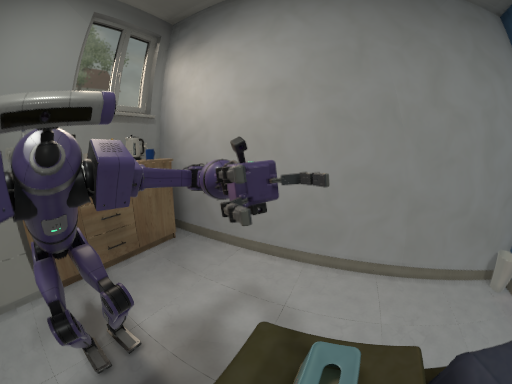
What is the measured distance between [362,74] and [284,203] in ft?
3.765

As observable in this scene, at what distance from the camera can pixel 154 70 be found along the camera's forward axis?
171.3cm

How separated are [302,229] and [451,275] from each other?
143.8 centimetres

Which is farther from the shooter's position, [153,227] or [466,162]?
[153,227]

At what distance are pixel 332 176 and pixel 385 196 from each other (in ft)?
1.366

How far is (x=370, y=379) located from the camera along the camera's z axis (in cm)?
21.2

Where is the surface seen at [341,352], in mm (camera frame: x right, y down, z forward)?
(149, 279, 231)

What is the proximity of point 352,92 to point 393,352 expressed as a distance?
1.413 m

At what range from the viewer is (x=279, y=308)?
0.986 meters

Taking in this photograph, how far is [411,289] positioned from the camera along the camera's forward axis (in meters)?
0.968

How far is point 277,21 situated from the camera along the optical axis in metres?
1.200

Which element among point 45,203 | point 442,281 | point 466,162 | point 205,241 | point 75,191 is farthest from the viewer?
point 205,241

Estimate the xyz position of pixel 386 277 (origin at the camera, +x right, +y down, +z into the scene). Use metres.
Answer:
(1.020, 0.668, 1.172)

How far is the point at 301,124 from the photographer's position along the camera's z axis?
4.330ft

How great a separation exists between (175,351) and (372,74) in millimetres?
2006

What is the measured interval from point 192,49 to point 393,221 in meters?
2.460

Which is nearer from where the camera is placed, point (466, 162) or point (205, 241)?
point (466, 162)

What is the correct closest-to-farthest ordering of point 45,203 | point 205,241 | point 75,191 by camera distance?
point 45,203 → point 75,191 → point 205,241

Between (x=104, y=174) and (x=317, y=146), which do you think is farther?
(x=317, y=146)

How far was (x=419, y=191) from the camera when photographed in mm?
1016

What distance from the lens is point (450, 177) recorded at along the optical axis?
87.8 cm

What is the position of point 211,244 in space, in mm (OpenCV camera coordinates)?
(-423, 499, 1763)

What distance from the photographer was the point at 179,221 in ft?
6.755
